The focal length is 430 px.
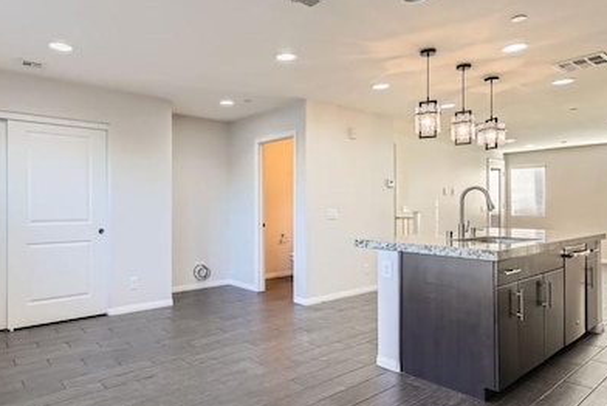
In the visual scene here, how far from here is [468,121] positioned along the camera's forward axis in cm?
400

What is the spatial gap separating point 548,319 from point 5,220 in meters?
4.83

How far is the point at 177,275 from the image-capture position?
5.99 m

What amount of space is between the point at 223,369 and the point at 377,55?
113 inches

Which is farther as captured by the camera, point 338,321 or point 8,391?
point 338,321

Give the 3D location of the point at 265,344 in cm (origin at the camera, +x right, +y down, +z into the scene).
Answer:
(-35, 125, 375)

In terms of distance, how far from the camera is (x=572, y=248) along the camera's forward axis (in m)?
3.86

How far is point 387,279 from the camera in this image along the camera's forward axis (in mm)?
3331

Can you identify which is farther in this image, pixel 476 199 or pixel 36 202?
pixel 476 199

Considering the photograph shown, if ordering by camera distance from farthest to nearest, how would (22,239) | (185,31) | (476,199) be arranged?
(476,199) → (22,239) → (185,31)

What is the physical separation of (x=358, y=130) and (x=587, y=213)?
21.5 ft

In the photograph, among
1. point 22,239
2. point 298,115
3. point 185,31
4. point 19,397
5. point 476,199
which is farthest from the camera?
point 476,199

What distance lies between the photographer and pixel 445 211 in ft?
28.2

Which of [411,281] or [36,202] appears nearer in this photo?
[411,281]

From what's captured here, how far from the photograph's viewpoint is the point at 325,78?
14.6 feet

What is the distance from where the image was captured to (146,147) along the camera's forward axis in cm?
491

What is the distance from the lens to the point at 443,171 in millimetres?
8620

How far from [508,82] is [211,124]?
3892 millimetres

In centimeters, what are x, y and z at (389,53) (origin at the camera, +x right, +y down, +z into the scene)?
(71, -128, 378)

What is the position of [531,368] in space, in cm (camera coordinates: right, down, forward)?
(157, 116, 321)

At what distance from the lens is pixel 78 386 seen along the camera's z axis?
278cm

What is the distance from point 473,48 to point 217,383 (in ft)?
10.8

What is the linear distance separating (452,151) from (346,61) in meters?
5.56
